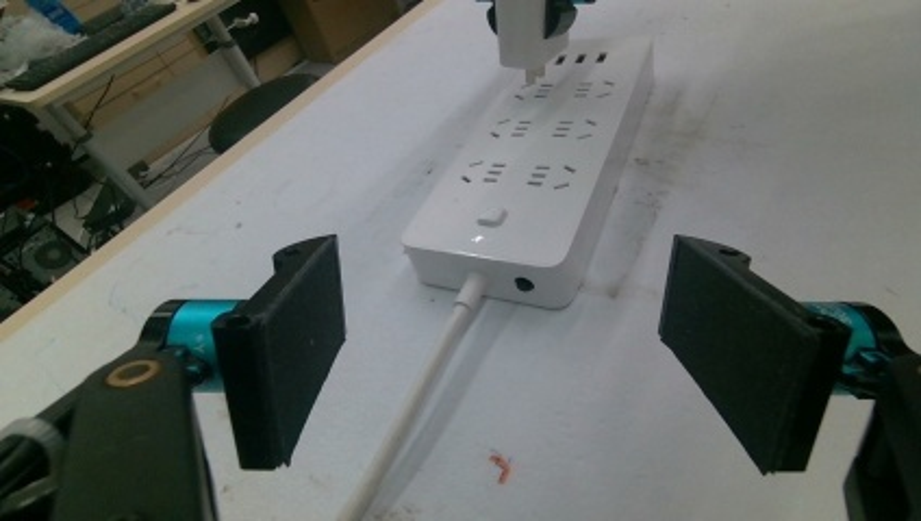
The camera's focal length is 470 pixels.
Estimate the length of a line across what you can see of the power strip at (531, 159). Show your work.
Real size ≈ 8.9 cm
Edge pixels: (472, 137), (613, 190)
Size in pixels = √((613 − 472)² + (190 − 137)²) = 151 px
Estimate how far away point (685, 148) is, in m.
0.269
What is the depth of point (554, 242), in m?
0.206
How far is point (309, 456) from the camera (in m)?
0.200
